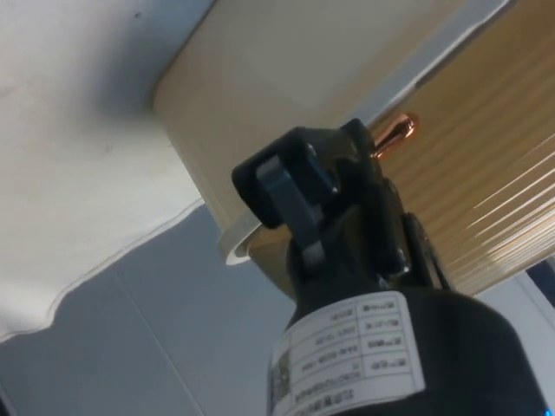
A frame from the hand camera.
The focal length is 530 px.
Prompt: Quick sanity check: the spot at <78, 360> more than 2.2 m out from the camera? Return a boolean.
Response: false

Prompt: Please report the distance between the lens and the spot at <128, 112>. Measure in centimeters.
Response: 40.6 cm

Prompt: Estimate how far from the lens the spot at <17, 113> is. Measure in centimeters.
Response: 33.1 cm

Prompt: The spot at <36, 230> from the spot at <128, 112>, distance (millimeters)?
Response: 163 mm

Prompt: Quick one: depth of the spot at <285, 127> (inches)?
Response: 12.7 in

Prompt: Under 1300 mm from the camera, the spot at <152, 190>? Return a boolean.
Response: true

